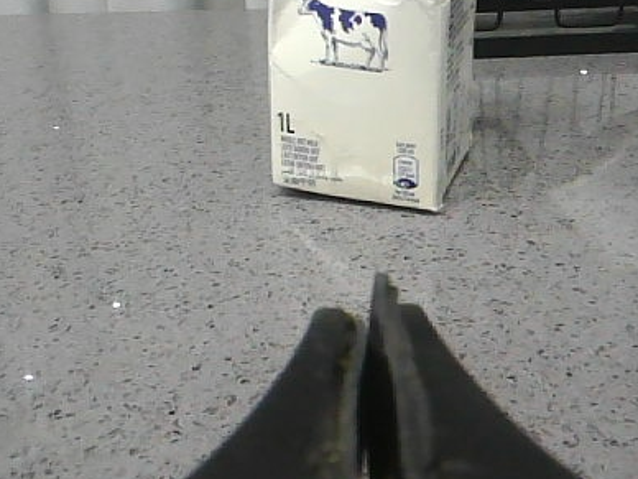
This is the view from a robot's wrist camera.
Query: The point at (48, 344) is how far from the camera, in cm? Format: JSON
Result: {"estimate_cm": 27.2}
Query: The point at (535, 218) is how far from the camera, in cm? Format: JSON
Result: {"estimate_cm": 33.0}
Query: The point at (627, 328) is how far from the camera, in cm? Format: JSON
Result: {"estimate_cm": 26.0}
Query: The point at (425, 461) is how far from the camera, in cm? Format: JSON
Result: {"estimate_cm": 7.2}
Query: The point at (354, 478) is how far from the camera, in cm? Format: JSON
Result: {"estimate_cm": 7.2}
